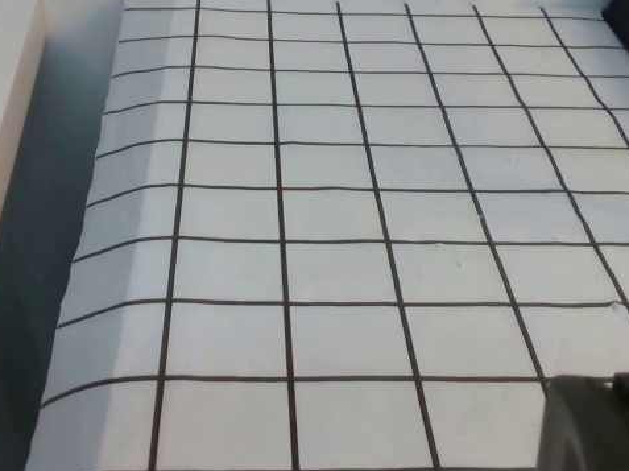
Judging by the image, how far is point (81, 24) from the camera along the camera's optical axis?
60.2 cm

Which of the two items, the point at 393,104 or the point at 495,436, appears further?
the point at 393,104

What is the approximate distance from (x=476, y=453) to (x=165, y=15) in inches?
15.45

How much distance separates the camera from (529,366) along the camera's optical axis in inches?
14.95

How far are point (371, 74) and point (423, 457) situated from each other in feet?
0.972

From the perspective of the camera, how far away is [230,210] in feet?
1.421

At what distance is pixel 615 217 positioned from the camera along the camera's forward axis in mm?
464

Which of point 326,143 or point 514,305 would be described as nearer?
point 514,305

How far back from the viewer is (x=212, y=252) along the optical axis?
1.340ft

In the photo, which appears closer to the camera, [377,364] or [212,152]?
[377,364]

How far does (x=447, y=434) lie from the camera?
13.67 inches

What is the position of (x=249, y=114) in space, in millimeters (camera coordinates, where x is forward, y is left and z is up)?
(500, 40, 76)

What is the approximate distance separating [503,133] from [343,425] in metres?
0.249

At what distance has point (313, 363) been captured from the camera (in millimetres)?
366

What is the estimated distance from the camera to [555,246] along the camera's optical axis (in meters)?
0.442

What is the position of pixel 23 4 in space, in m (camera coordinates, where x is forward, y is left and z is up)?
(0.559, 0.203, 0.161)

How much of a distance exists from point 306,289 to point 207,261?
52 millimetres

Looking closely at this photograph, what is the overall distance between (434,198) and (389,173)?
31 millimetres

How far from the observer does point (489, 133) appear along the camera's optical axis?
0.514m

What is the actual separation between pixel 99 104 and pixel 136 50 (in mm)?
110

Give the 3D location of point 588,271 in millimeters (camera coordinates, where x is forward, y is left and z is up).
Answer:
(430, -145, -19)

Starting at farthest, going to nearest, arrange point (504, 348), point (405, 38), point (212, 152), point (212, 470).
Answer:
point (405, 38) > point (212, 152) > point (504, 348) > point (212, 470)

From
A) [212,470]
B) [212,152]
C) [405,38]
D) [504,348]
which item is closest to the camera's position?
[212,470]
